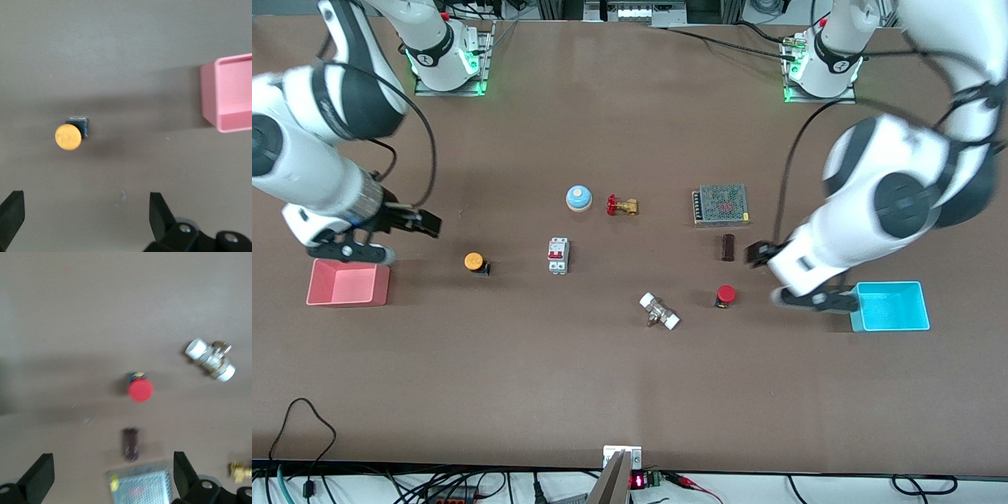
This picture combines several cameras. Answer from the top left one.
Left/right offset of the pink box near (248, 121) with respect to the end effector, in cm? right 24.4 cm
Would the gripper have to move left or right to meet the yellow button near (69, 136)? left
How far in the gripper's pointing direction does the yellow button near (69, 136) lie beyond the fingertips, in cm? 15.3 cm
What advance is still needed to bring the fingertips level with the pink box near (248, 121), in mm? 178 mm
